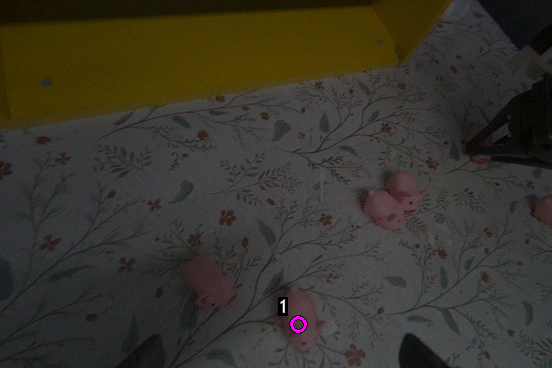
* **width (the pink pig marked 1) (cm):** 3.1
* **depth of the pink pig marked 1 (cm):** 20.3
